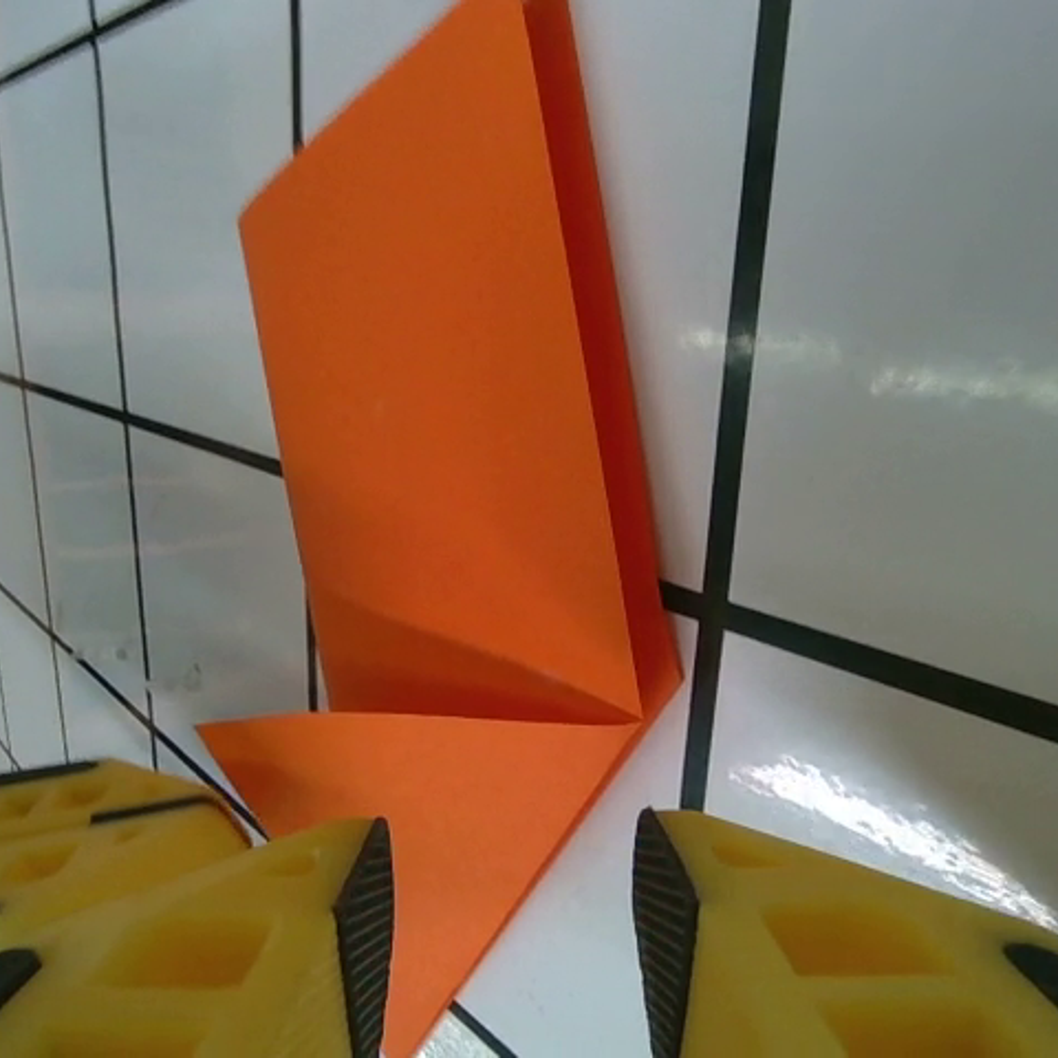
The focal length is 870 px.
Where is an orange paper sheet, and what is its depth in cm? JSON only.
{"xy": [435, 292], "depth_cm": 13.7}
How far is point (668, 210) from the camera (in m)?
0.108
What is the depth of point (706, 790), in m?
0.119
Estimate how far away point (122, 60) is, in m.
0.215
